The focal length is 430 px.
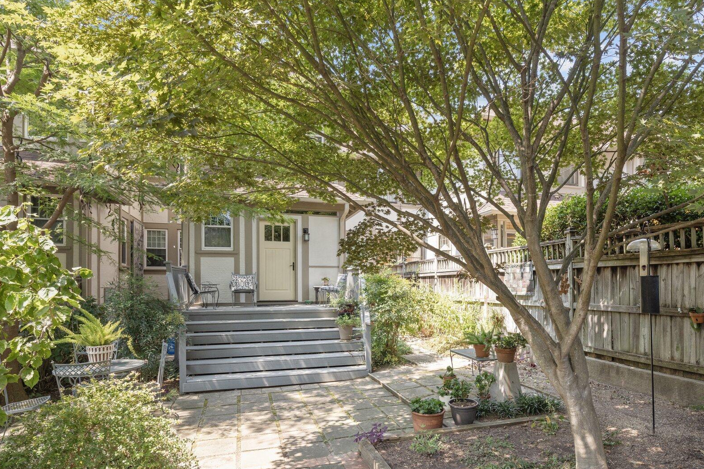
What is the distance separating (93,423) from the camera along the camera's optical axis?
3200 millimetres

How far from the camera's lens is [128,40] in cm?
353

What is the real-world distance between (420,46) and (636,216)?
4.44 metres

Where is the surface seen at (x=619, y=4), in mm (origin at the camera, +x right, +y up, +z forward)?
(1652, 1410, 2658)

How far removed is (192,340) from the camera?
777cm

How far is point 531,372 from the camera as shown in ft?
23.2

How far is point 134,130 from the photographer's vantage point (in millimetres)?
3552

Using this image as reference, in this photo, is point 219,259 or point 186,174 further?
point 219,259

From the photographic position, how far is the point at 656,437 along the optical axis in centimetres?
396

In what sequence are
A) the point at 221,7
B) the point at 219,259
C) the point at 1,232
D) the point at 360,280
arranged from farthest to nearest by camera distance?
the point at 219,259 → the point at 360,280 → the point at 221,7 → the point at 1,232

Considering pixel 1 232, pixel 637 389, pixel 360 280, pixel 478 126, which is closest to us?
pixel 1 232

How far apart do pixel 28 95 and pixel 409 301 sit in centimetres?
682

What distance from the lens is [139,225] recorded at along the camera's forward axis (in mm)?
11784

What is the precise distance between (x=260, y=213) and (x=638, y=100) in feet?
20.1

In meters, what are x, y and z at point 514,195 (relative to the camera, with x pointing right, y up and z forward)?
(1.54, 0.36, 4.01)

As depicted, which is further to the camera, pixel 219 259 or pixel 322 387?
pixel 219 259

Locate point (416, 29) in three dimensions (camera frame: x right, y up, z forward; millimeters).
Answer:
(435, 1350, 2922)

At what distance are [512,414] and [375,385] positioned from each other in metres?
2.51

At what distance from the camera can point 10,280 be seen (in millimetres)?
2004

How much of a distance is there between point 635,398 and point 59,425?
20.7 ft

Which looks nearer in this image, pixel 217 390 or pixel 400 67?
pixel 400 67

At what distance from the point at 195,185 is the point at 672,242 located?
19.2 ft

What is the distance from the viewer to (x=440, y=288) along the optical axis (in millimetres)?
11506
